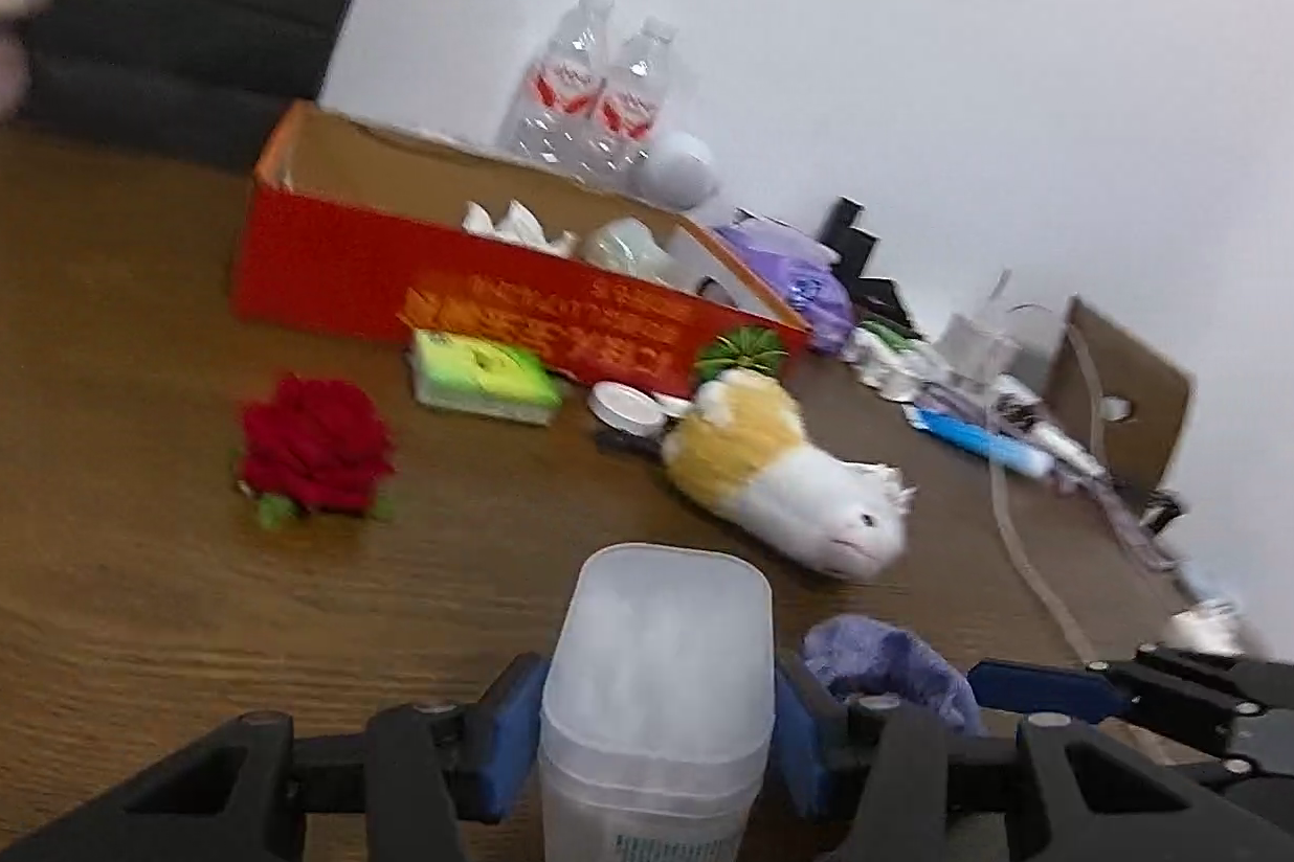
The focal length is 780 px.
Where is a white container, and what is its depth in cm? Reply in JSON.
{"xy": [660, 681], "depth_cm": 12.3}
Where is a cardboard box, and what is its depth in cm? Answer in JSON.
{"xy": [357, 242], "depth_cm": 33.7}
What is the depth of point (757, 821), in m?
0.228
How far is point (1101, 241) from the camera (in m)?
1.018
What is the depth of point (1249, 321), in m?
1.124
